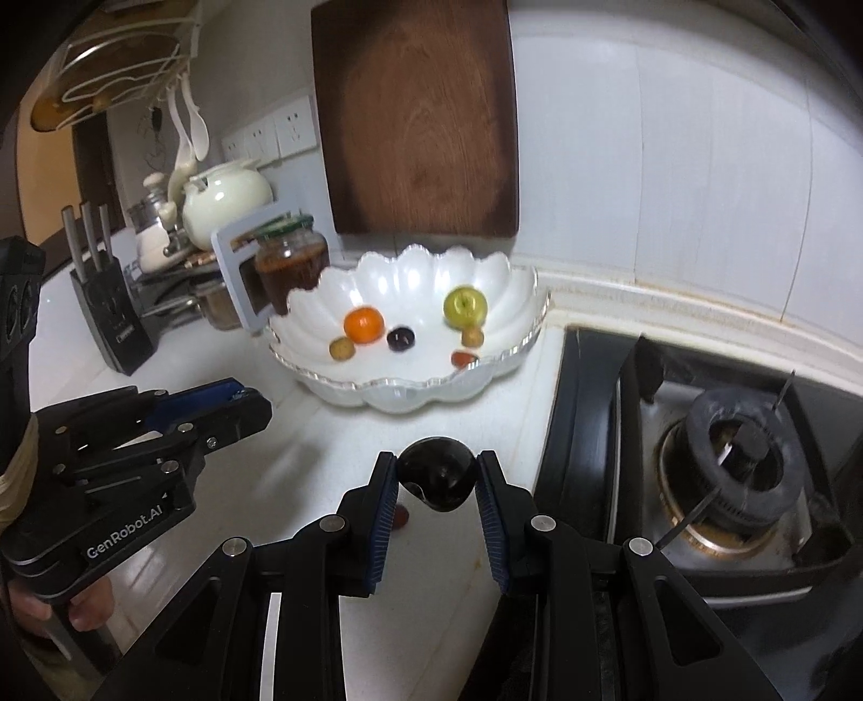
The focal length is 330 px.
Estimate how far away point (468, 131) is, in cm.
29.9
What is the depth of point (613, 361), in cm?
31.1
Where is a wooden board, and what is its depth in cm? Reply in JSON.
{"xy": [421, 119], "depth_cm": 30.7}
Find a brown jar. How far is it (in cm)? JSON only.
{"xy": [292, 265], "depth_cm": 36.5}
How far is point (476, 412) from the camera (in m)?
0.281
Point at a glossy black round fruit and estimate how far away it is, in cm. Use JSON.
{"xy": [437, 475], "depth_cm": 10.7}
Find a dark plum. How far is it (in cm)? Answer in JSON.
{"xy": [401, 338], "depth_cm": 33.8}
